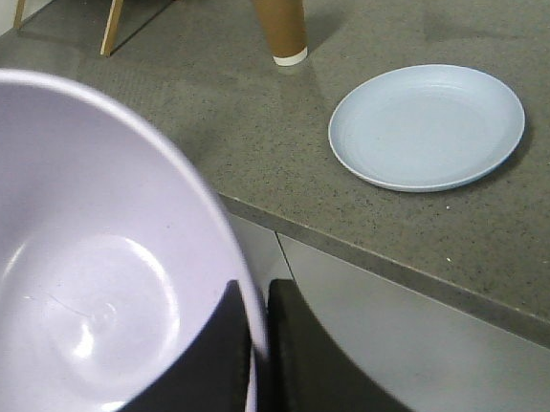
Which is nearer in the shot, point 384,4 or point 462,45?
point 462,45

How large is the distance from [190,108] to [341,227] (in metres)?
0.362

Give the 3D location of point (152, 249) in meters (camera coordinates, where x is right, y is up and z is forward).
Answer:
(-0.040, -0.015, 0.154)

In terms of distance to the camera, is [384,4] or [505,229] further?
[384,4]

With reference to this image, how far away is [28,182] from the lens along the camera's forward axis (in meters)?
0.146

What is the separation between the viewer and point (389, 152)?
0.572 meters

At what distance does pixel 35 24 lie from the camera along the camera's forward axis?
3.918ft

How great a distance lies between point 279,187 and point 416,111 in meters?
0.202

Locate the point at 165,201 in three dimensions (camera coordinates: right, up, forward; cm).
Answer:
(-3.3, 0.1, 14.2)

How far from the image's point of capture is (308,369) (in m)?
0.077

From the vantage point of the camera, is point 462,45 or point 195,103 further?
point 195,103

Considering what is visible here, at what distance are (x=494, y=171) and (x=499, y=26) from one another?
29.7 centimetres

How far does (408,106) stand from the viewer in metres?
0.617

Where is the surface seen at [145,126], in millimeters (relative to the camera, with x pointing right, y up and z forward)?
(-33, 20, 118)

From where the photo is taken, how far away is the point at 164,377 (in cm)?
7.4

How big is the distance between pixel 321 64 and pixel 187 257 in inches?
25.77

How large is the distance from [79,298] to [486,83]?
567mm

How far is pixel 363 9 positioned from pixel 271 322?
836mm

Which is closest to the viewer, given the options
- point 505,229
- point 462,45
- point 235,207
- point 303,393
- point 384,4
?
point 303,393

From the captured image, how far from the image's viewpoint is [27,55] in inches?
42.07

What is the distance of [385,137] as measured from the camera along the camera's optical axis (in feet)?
1.940

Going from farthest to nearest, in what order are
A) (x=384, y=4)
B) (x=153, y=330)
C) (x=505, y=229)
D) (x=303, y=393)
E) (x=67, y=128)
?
(x=384, y=4)
(x=505, y=229)
(x=153, y=330)
(x=67, y=128)
(x=303, y=393)

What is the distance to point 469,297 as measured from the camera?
44.9 centimetres
